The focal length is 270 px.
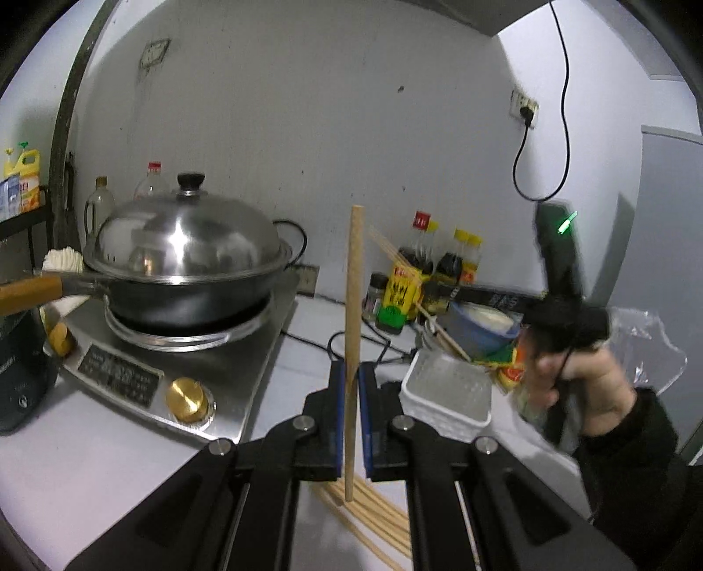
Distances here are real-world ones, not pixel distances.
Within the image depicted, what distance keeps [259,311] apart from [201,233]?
0.143 m

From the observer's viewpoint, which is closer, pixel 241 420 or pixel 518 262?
pixel 241 420

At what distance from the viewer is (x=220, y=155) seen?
1.695 ft

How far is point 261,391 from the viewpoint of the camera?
0.355 m

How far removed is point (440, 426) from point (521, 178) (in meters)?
0.661

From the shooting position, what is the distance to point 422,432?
0.074 meters

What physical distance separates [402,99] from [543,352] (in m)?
0.584

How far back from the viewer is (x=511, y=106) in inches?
18.39

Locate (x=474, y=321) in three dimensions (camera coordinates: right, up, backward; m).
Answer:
(0.228, -0.039, -0.447)

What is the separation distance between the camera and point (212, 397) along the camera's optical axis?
0.765 feet

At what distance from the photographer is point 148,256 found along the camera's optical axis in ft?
0.747

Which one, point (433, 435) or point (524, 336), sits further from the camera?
point (524, 336)

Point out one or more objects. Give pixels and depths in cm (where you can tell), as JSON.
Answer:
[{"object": "lidded wok", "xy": [185, 263], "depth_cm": 24.8}, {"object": "induction cooker", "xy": [176, 365], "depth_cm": 25.1}, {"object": "wooden chopstick", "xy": [354, 281]}]

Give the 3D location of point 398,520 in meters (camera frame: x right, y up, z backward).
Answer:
(0.053, -0.231, -0.208)

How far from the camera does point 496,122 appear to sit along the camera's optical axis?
1.618ft

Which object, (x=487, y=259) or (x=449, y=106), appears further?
(x=487, y=259)

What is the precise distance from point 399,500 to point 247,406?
200 mm

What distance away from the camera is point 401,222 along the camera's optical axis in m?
0.608
